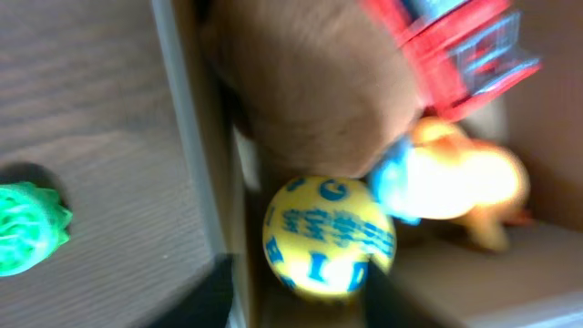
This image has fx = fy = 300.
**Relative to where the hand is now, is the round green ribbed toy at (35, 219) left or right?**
left

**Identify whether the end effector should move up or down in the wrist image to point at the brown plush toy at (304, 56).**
up

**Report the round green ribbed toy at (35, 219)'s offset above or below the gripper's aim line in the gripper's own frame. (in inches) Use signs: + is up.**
-1.1

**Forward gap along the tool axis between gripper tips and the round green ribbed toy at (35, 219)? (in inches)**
2.5

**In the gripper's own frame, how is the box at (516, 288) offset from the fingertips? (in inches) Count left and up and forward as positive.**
-3.8, -1.2, 0.7

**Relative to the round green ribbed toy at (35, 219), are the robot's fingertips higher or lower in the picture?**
lower

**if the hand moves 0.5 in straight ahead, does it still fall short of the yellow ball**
yes

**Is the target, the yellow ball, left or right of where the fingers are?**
right

